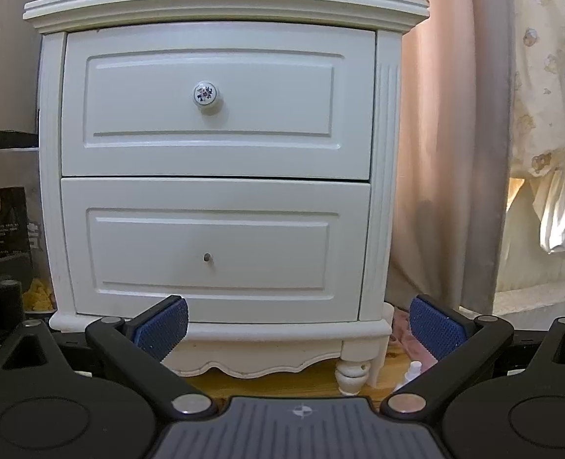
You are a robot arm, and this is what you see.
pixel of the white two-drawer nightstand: column 223, row 5
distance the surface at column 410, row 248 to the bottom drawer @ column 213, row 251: 684 mm
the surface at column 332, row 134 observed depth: 429 mm
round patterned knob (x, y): column 204, row 94
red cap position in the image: no red cap in view
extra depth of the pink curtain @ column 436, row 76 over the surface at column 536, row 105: 130 mm
